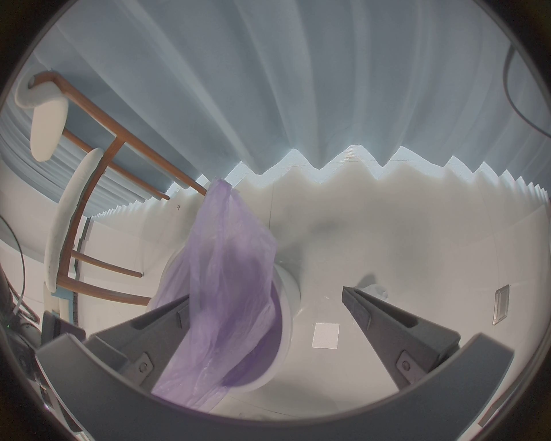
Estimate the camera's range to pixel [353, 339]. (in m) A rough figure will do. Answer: Estimated at 0.28 metres.
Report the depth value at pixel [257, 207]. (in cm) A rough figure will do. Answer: Estimated at 50 centimetres.
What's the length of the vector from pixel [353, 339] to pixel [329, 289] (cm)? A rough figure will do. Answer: Close to 15 centimetres.
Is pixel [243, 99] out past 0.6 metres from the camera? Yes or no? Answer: No.
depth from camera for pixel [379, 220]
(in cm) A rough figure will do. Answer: It's 36 centimetres away.
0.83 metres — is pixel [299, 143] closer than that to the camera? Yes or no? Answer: Yes.
